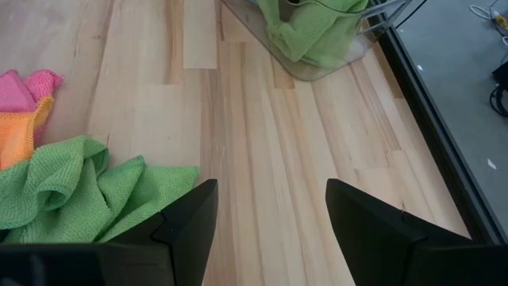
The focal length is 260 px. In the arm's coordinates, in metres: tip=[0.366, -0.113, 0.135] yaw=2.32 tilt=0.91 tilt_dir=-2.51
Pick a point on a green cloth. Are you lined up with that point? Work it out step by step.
Green cloth: pixel (313, 39)
Going straight down, the gripper lands at: (240, 245)
Error right in the picture ≈ 0.077 m
Error up in the picture ≈ 0.231 m
Picture right, in the arm's axes = (cos(yaw), sin(yaw)) = (cos(2.32), sin(2.32)) = (-0.681, 0.732)
Picture up, in the arm's axes = (-sin(yaw), cos(yaw)) = (-0.732, -0.681)
Move = error right * picture right + error up * picture up = 0.077 * (-0.681, 0.732) + 0.231 * (-0.732, -0.681) = (-0.222, -0.101) m
Target = tip + move = (0.366, -0.113) + (-0.222, -0.101) = (0.144, -0.214) m
Length of the move = sqrt((-0.222)^2 + (-0.101)^2) = 0.244 m
Lined up (within 0.02 m)? 0.244 >= 0.02, so no
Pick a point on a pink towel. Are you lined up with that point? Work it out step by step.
Pink towel: pixel (21, 92)
Going straight down, the gripper lands at: (240, 245)
Error right in the picture ≈ -0.222 m
Error up in the picture ≈ 0.131 m
Picture right, in the arm's axes = (cos(yaw), sin(yaw)) = (cos(2.32), sin(2.32)) = (-0.681, 0.732)
Picture up, in the arm's axes = (-sin(yaw), cos(yaw)) = (-0.732, -0.681)
Move = error right * picture right + error up * picture up = -0.222 * (-0.681, 0.732) + 0.131 * (-0.732, -0.681) = (0.055, -0.252) m
Target = tip + move = (0.366, -0.113) + (0.055, -0.252) = (0.421, -0.365) m
Length of the move = sqrt(0.055^2 + (-0.252)^2) = 0.258 m
Lined up (within 0.02 m)? 0.258 >= 0.02, so no
